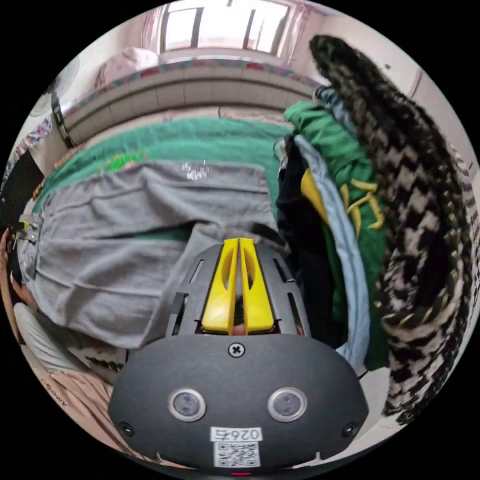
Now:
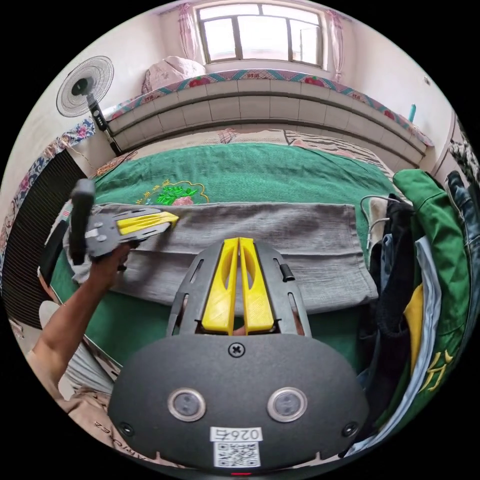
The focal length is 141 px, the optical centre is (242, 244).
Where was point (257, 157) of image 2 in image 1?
[189, 127]
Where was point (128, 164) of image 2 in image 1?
[83, 151]
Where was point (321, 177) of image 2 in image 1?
[241, 137]
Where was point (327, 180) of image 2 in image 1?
[246, 138]
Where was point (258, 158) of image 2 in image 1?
[191, 128]
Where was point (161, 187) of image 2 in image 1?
[112, 160]
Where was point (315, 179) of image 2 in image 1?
[236, 138]
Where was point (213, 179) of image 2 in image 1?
[154, 147]
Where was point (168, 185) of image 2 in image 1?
[118, 157]
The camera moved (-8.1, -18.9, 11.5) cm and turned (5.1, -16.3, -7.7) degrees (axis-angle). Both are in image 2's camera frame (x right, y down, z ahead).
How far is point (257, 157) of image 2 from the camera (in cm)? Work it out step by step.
Same point in image 1: (189, 127)
Lens distortion: too large to triangulate
Estimated depth: about 52.3 cm
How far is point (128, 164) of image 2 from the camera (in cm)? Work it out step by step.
Same point in image 1: (83, 151)
Lens distortion: too large to triangulate
Estimated depth: about 66.1 cm
